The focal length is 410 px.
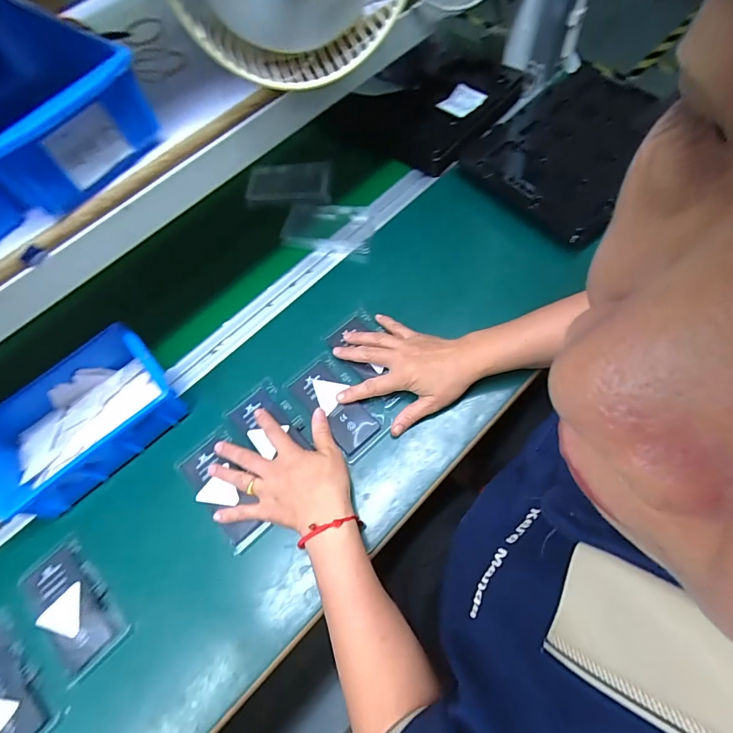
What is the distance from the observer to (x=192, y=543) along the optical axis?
0.436 meters

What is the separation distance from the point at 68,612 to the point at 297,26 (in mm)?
614

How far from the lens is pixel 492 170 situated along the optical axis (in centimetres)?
56.8

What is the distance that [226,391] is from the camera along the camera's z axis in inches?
19.68

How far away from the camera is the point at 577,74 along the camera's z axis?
60.3 centimetres

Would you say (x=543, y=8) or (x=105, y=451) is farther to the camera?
(x=543, y=8)

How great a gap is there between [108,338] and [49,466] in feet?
0.511

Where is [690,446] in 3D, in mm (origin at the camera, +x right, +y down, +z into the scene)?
(118, 29, 149)

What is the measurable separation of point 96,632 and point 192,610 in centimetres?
9.4

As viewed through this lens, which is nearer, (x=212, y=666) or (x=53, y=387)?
(x=212, y=666)

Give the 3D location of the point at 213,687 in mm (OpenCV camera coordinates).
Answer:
(-144, 303, 386)

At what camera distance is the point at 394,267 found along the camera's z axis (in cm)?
56.6

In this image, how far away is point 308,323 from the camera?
53.4 cm

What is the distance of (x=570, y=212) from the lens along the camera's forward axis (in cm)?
53.1

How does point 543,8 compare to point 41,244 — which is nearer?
point 41,244

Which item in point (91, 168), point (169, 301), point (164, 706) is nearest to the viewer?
point (91, 168)

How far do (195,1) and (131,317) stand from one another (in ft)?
1.856

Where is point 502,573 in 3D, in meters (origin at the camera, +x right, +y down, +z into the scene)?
(0.078, 0.118, 0.233)

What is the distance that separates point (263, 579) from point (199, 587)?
0.066 meters

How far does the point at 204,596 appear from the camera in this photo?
1.379ft

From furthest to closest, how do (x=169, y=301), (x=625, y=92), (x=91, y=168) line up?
(x=169, y=301) > (x=625, y=92) > (x=91, y=168)

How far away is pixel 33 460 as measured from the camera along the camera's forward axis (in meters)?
0.471

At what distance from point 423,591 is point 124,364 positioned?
472mm
